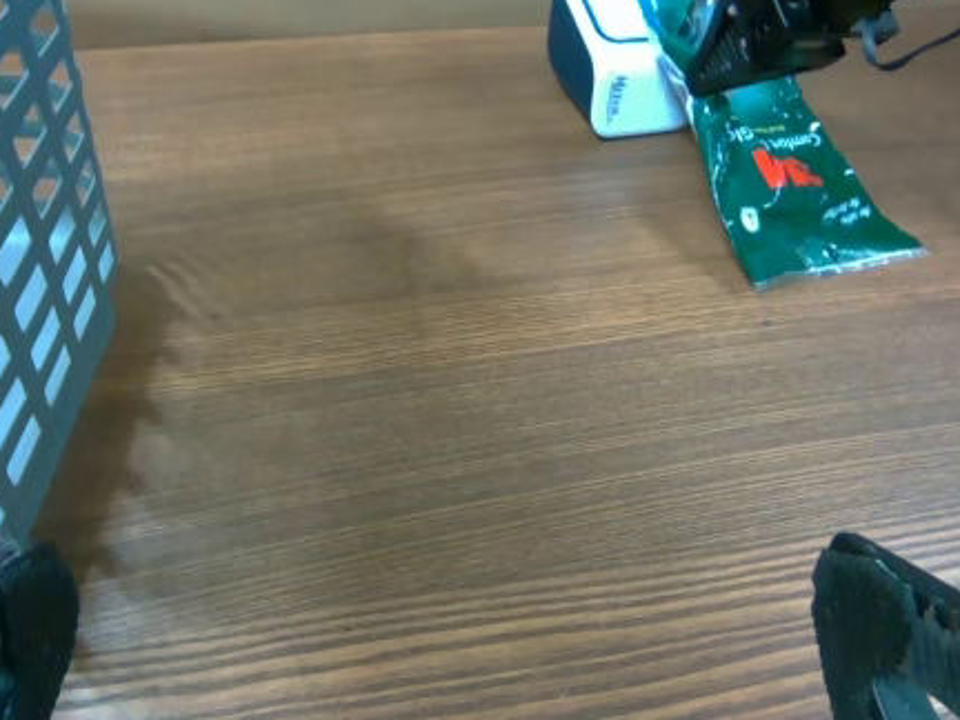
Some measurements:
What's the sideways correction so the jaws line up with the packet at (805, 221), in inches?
right 8.8 in
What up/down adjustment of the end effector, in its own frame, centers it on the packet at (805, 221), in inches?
down 2.8 in
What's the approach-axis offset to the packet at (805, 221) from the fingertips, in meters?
0.364 m
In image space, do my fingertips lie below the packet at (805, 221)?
yes
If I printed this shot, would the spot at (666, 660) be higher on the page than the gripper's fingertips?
no
